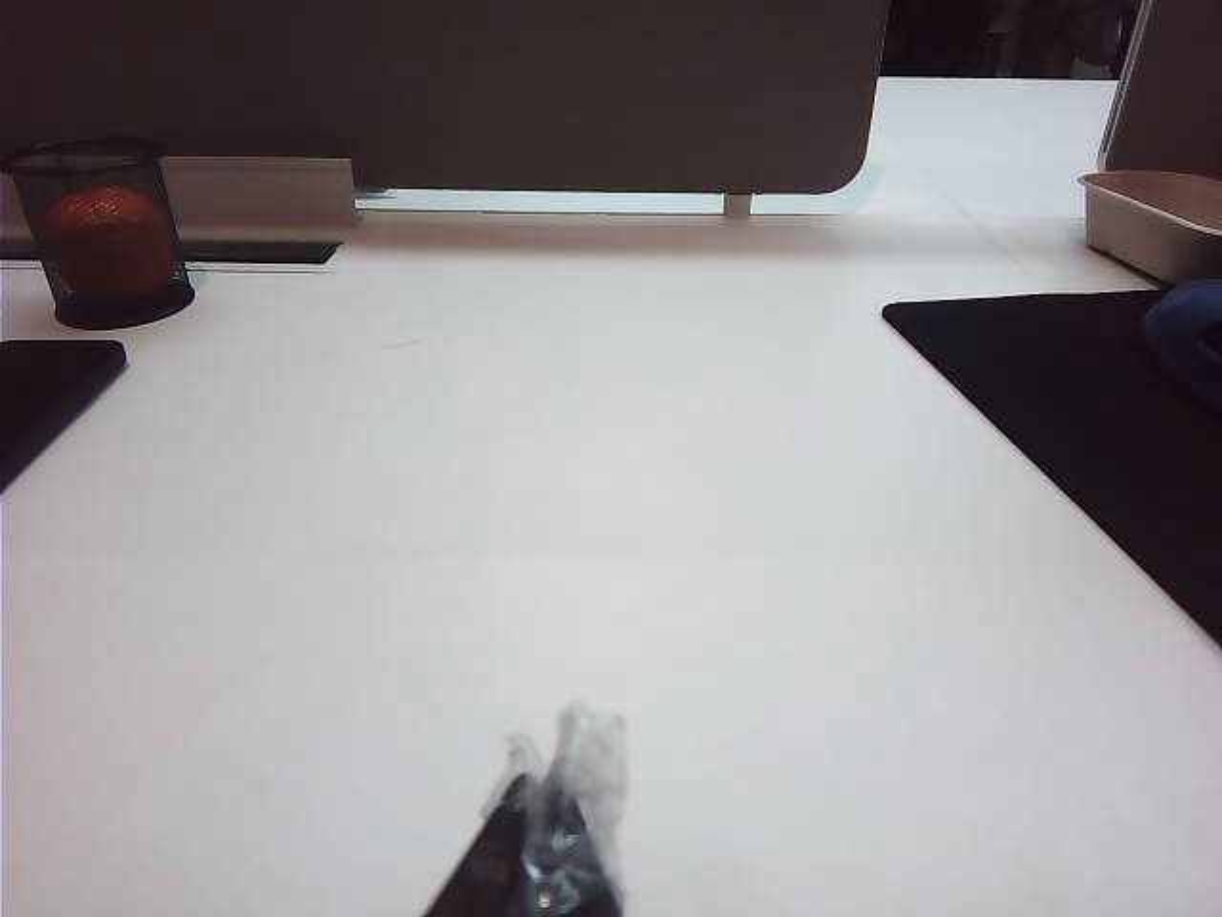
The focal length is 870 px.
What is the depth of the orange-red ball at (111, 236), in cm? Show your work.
Actual size ≈ 6.7 cm
Opposite edges: (111, 186), (111, 297)
Apparent size = 297 − 186 = 111 px
Distance from the camera = focal length × actual size / apparent size = 870 × 6.7 / 111 = 52.5 cm
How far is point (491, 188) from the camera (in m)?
0.739
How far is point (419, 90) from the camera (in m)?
0.693
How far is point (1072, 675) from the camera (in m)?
0.304
